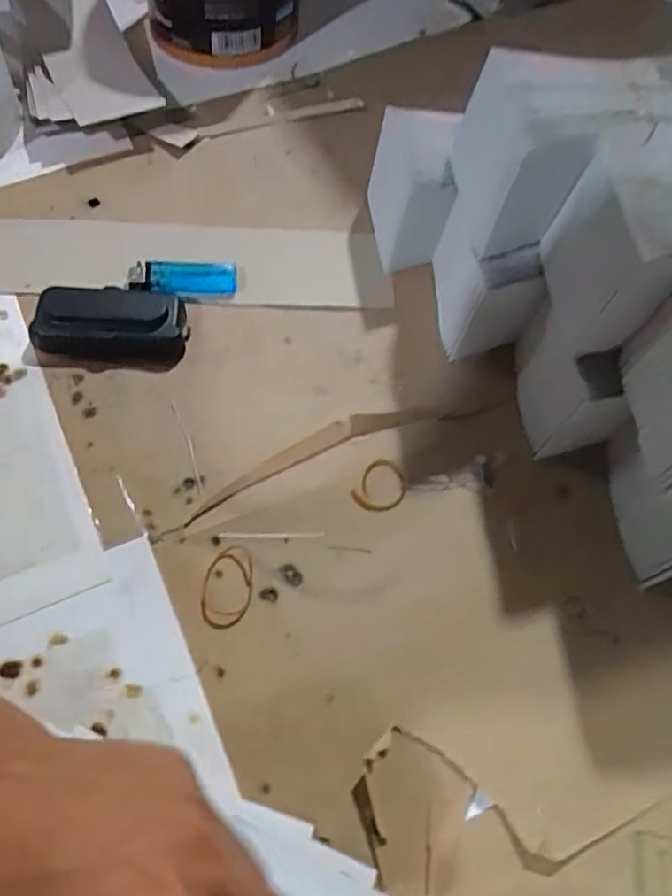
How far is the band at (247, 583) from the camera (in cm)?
37.7
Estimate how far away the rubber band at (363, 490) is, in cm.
40.9
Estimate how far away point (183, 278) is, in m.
0.47
